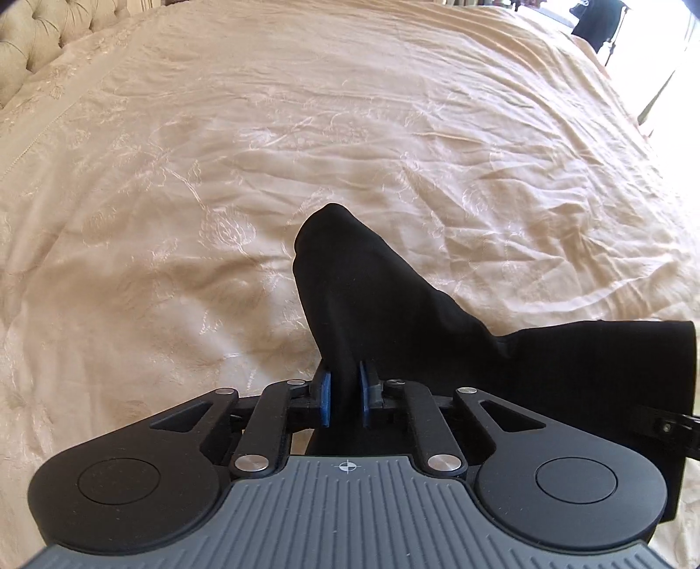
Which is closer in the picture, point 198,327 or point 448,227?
point 198,327

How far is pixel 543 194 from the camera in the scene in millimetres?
356

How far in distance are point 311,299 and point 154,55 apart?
79.4 cm

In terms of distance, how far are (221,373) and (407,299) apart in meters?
0.15

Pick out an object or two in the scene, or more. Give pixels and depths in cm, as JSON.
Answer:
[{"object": "cream embroidered bedspread", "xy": [218, 197], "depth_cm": 29.9}]

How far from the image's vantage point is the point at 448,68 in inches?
21.95

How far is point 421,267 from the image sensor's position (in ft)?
0.93

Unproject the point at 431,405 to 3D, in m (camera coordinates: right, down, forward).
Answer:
(0.024, 0.033, 0.089)

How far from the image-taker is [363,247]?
0.589ft

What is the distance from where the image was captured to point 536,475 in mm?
52

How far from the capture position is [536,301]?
0.28m

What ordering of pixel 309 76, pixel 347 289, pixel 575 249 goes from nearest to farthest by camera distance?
pixel 347 289 < pixel 575 249 < pixel 309 76

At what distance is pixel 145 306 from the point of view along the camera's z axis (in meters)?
0.24

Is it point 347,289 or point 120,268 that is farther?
point 120,268

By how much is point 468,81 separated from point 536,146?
23.0 cm

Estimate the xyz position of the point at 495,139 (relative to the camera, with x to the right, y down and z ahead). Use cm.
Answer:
(21.7, -22.6, 40.6)

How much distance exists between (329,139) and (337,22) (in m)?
0.69

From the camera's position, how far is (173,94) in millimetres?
430
